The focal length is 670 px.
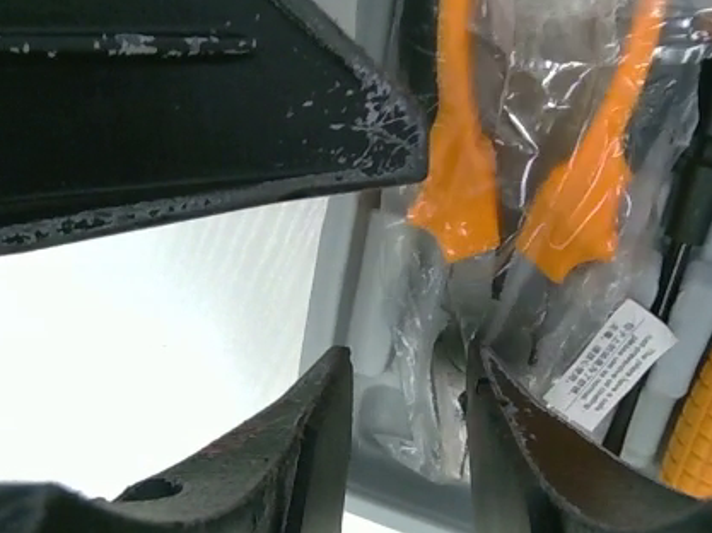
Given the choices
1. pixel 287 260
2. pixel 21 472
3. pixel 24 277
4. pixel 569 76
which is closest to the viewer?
pixel 569 76

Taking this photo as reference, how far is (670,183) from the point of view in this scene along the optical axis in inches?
5.53

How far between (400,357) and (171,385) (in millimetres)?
89

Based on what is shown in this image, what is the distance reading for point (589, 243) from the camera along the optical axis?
13.9cm

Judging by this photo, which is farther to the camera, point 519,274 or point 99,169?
point 519,274

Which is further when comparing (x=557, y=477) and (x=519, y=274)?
(x=519, y=274)

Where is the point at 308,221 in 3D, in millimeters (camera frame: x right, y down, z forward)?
(-13, -12, 187)

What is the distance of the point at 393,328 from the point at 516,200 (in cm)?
4.5

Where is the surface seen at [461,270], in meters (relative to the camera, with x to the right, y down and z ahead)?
(0.024, 0.001, 0.151)

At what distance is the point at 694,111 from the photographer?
13.2 cm

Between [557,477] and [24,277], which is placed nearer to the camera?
[557,477]

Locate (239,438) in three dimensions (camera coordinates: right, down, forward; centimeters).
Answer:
(-1.6, 2.4, 9.4)

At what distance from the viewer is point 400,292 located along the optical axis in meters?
0.161

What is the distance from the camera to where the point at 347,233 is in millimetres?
169

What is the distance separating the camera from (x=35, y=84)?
9.3 centimetres

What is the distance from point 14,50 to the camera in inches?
3.52

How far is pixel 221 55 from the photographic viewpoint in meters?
0.101

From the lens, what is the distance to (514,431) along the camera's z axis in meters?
0.094

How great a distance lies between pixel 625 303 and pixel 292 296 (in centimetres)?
9.3

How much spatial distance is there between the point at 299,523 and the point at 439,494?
10.6 cm

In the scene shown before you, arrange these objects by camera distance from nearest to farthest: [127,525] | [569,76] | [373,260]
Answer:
[127,525], [569,76], [373,260]

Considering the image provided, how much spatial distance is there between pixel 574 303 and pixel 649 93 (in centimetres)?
4.8

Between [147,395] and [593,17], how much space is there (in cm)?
17.5
